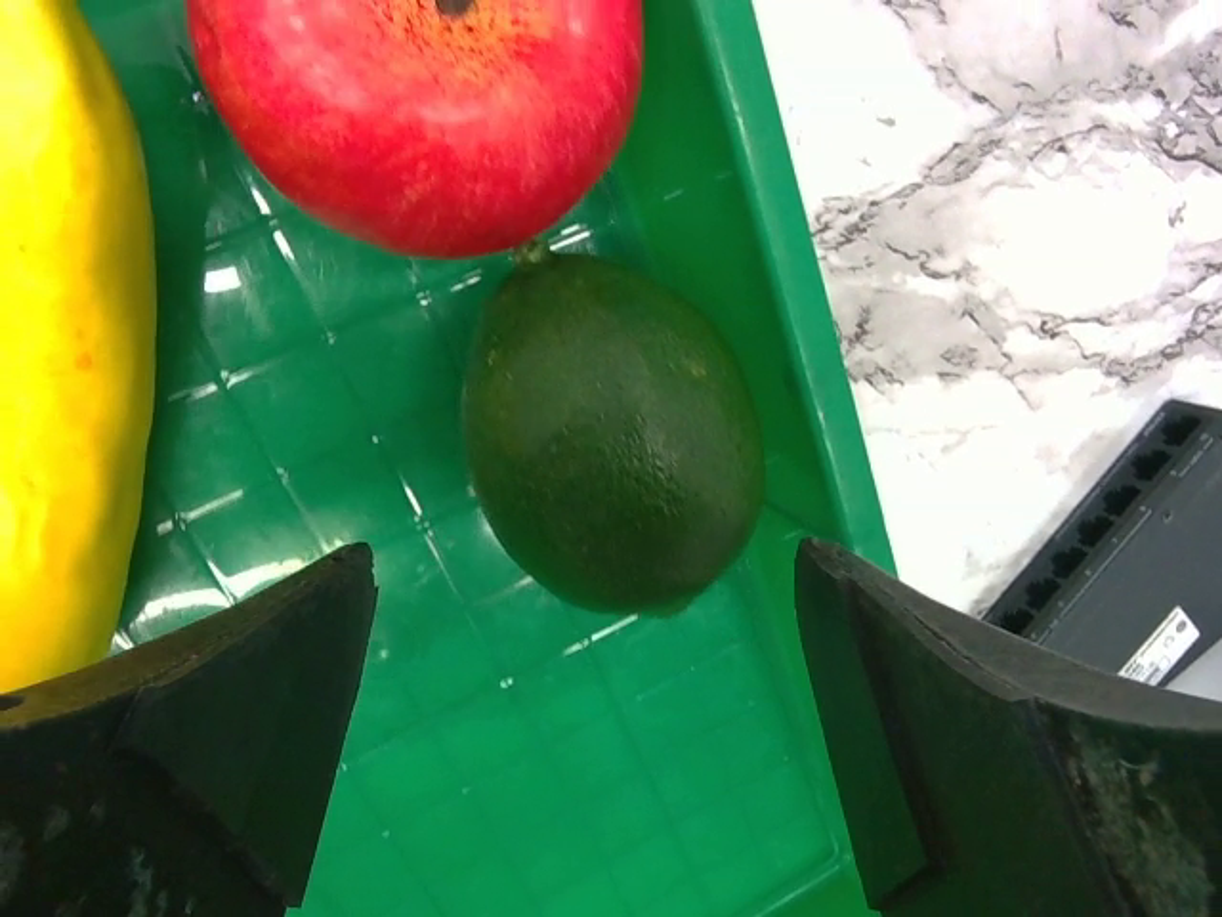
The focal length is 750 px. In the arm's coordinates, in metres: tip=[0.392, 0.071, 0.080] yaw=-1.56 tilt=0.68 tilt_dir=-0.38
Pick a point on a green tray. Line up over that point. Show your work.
Green tray: pixel (554, 759)
Where the gripper would land: (585, 558)
Gap right in the picture ≈ 0.004 m
Gap up in the picture ≈ -0.091 m
Picture right, in the arm's axes = (cos(yaw), sin(yaw)) = (cos(-1.56), sin(-1.56)) = (0.011, -1.000)
Picture up, in the arm's axes = (-sin(yaw), cos(yaw)) = (1.000, 0.011)
Move = gap right · picture right + gap up · picture up = 0.004 · (0.011, -1.000) + (-0.091) · (1.000, 0.011) = (-0.091, -0.005) m
Goal = tip + move = (0.392, 0.071) + (-0.091, -0.005) = (0.301, 0.066) m
Distance to move = √((-0.091)² + (-0.005)²) = 0.091 m
Lined up to begin with (within 0.02 m)? 0.091 ≥ 0.02, so no
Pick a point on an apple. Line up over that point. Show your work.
Apple: pixel (434, 128)
Where the gripper would land: (585, 558)
Gap right in the picture ≈ -0.024 m
Gap up in the picture ≈ 0.078 m
Picture right, in the arm's axes = (cos(yaw), sin(yaw)) = (cos(-1.56), sin(-1.56)) = (0.011, -1.000)
Picture up, in the arm's axes = (-sin(yaw), cos(yaw)) = (1.000, 0.011)
Move = gap right · picture right + gap up · picture up = -0.024 · (0.011, -1.000) + 0.078 · (1.000, 0.011) = (0.078, 0.025) m
Goal = tip + move = (0.392, 0.071) + (0.078, 0.025) = (0.470, 0.096) m
Distance to move = √(0.078² + 0.025²) = 0.082 m
Lined up to begin with (within 0.02 m)? 0.082 ≥ 0.02, so no
